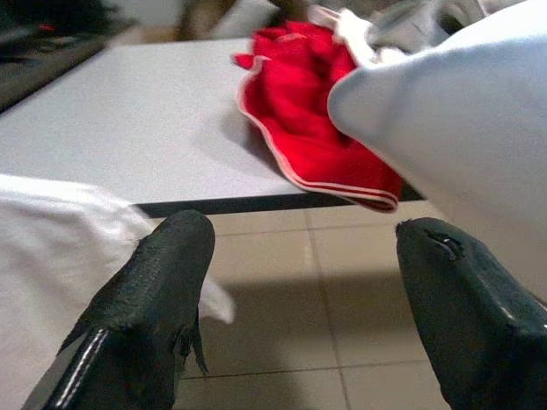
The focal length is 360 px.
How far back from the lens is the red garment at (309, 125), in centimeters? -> 39.9 centimeters
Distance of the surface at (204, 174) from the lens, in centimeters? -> 39.0 centimeters
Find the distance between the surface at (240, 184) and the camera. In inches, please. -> 14.3 inches
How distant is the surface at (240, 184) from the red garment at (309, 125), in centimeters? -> 10.6 centimeters
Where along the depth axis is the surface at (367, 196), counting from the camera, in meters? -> 0.309 meters
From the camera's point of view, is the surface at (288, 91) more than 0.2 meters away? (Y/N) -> Y
